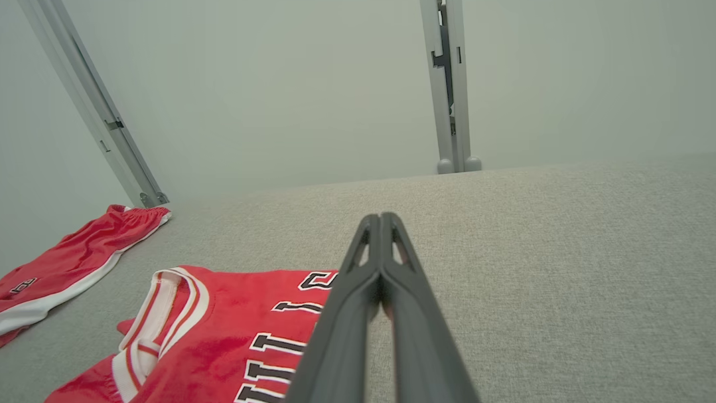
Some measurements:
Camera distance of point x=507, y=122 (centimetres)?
75.4cm.
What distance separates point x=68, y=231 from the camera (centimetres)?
86.3cm.
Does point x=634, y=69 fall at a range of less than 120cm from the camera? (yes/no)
Yes.
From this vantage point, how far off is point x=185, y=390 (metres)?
0.210m.
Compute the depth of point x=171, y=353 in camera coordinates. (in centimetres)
22.5cm.
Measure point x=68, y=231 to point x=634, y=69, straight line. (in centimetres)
138.5cm.
